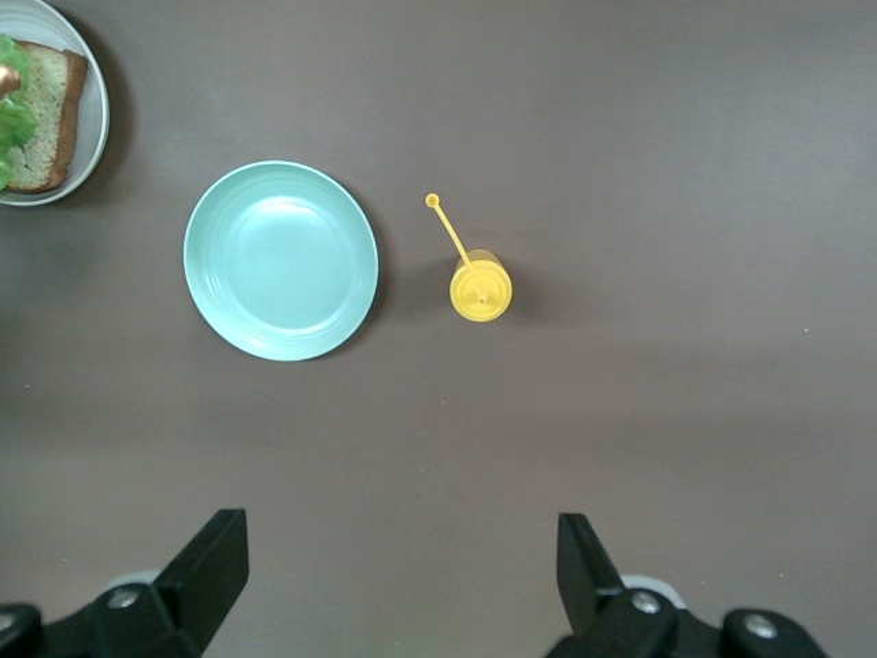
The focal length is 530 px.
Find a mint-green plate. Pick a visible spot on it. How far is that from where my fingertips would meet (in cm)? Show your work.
Where the fingertips would meet: at (406, 524), depth ~ 16.4 cm
Mint-green plate: at (278, 247), depth ~ 54.7 cm
Forward = object depth - fingertip depth = 54.7 - 16.4 = 38.3 cm
Right of the fingertips ~ -15.7 cm
Down from the fingertips ~ -14.6 cm
Straight-line distance = sqrt(forward**2 + right**2 + down**2) = sqrt(38.3**2 + (-15.7)**2 + (-14.6)**2) = 43.9 cm
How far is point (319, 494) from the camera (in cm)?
60.7
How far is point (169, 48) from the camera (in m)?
0.519
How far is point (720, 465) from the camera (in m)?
0.573
